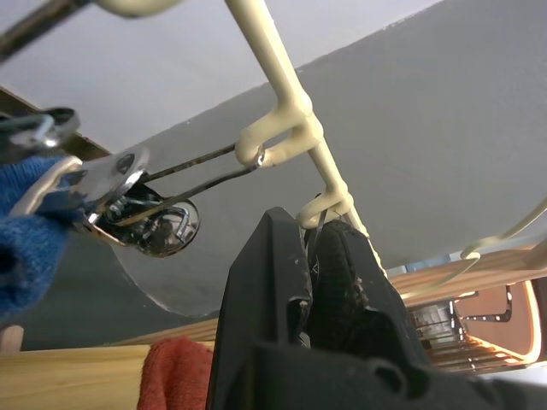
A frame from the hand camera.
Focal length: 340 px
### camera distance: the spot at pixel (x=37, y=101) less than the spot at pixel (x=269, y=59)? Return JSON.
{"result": false}

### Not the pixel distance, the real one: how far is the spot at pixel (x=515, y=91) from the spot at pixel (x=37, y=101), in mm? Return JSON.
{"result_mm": 1072}

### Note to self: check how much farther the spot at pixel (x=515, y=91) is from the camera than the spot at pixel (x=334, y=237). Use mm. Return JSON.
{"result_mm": 501}

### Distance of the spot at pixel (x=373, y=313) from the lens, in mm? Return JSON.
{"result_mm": 64}

